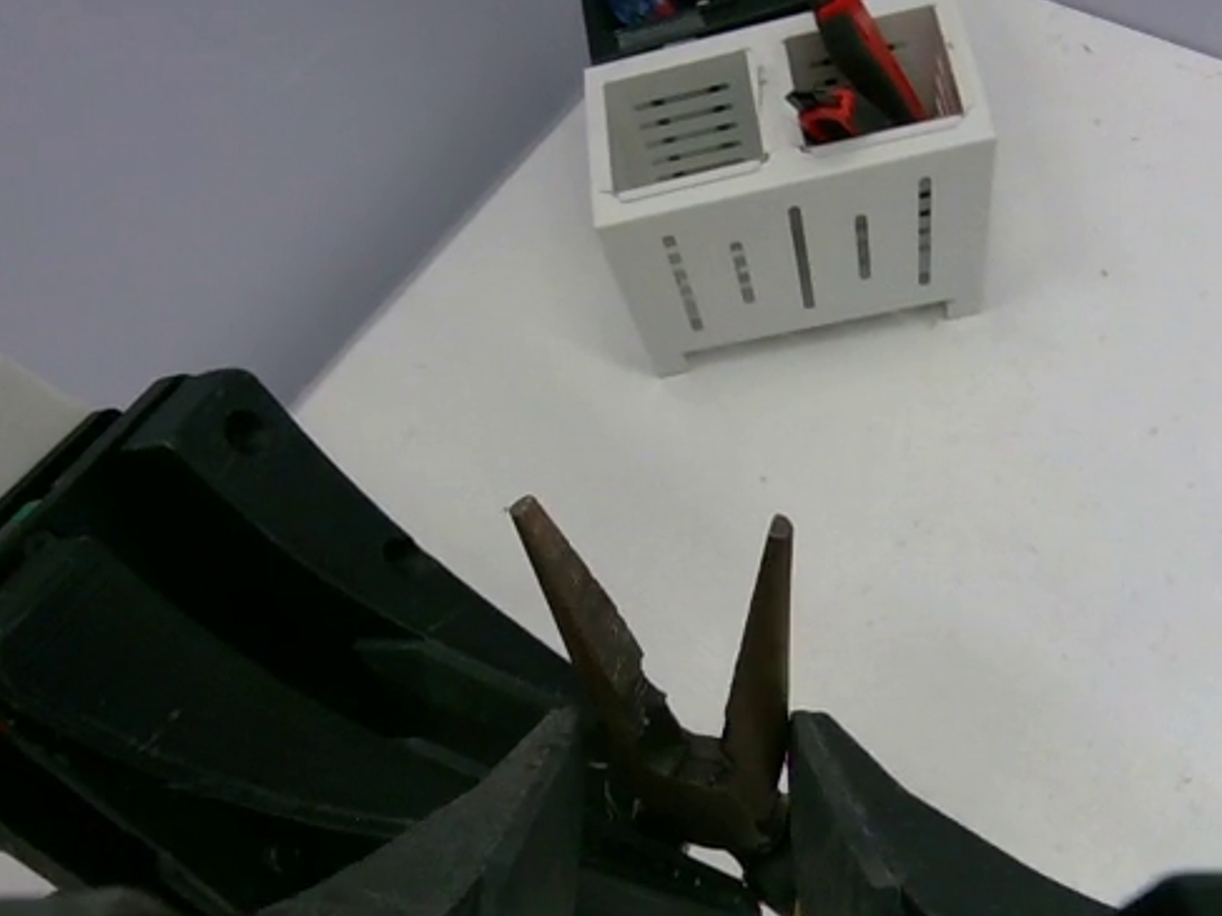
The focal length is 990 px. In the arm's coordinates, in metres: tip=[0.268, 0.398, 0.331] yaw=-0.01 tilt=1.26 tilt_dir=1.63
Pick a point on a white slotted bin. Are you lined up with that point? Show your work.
White slotted bin: at (738, 232)
Going straight down, the gripper lands at: (679, 739)
Gap right in the image ≈ -0.020 m (measured parallel to the ground, though from here the point appears right of the landing spot)
Gap up in the image ≈ 0.306 m
Image right, in the arm's axes = (cos(yaw), sin(yaw)) = (cos(-0.01), sin(-0.01)) = (1.000, -0.010)
Image up, in the arm's axes = (-sin(yaw), cos(yaw)) = (0.010, 1.000)
Move = gap right · image right + gap up · image up = -0.020 · (1.000, -0.010) + 0.306 · (0.010, 1.000) = (-0.017, 0.306) m
Goal = tip + move = (0.268, 0.398) + (-0.017, 0.306) = (0.251, 0.704) m
Length of the move = √((-0.017)² + 0.306²) = 0.306 m
Lined up (within 0.02 m)? 0.306 ≥ 0.02, so no
